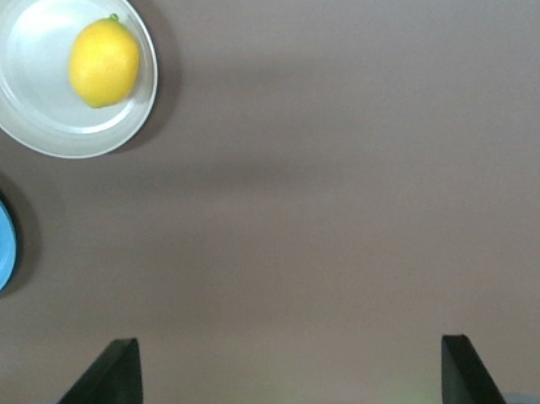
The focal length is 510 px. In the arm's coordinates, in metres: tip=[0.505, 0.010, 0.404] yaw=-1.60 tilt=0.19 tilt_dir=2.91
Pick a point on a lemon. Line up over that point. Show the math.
Lemon: pixel (103, 61)
Spot straight below the gripper: (325, 101)
Gap right in the picture: about -0.208 m
Gap up in the picture: about 0.054 m
Picture right, in the arm's axes = (cos(yaw), sin(yaw)) = (cos(-1.60), sin(-1.60)) = (-0.029, -1.000)
Picture up, in the arm's axes = (-sin(yaw), cos(yaw)) = (1.000, -0.029)
Move = gap right * picture right + gap up * picture up = -0.208 * (-0.029, -1.000) + 0.054 * (1.000, -0.029) = (0.060, 0.206) m
Target = tip + move = (0.505, 0.010) + (0.060, 0.206) = (0.565, 0.216) m
Length of the move = sqrt(0.060^2 + 0.206^2) = 0.215 m
Lined up before the move (within 0.02 m)? 0.215 >= 0.02, so no
